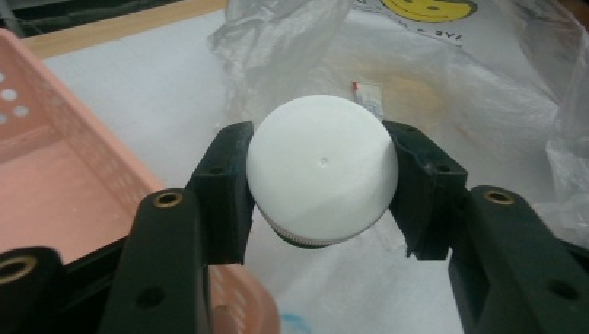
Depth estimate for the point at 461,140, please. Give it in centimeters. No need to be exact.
~32 cm
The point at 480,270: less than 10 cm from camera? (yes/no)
yes
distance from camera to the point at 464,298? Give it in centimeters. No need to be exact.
~6 cm
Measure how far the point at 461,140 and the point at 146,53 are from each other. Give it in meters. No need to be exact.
~0.36 m
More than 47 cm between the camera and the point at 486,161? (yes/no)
no
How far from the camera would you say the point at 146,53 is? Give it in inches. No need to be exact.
~15 in
